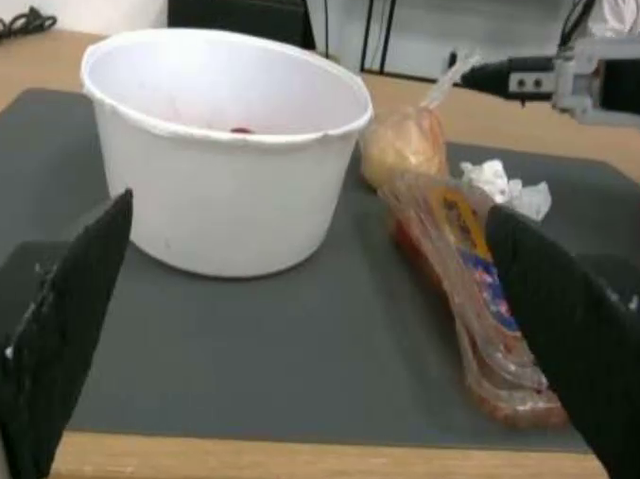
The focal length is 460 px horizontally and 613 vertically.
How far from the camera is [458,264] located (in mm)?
320

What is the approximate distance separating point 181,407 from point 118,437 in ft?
0.110

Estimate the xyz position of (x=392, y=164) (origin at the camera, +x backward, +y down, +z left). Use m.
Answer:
(-0.449, -0.055, -0.068)

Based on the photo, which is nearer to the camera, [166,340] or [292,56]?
[166,340]

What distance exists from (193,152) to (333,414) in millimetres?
141

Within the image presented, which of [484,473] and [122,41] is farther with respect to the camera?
[122,41]

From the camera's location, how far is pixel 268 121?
45.0 centimetres

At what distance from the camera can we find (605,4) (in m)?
1.933

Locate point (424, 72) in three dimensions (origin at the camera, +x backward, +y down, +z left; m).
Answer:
(-3.202, -0.865, -0.707)

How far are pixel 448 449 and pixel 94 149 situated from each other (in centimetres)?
37.0

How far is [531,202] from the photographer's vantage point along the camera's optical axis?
48.1 centimetres

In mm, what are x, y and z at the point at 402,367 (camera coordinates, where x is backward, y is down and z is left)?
(-295, 60, -50)

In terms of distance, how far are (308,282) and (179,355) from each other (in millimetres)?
110

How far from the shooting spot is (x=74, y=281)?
0.090m

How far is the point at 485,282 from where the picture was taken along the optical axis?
31.5cm

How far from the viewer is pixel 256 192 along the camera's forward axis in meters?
0.295

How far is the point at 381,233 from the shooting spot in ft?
1.351

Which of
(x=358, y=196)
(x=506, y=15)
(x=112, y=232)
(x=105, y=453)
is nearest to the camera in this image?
(x=112, y=232)

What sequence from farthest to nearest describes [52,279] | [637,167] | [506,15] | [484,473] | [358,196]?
[506,15] → [637,167] → [358,196] → [484,473] → [52,279]

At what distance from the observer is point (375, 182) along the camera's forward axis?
459mm

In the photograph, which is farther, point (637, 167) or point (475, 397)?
point (637, 167)

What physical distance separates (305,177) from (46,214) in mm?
206

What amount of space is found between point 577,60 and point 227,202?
30.1 centimetres
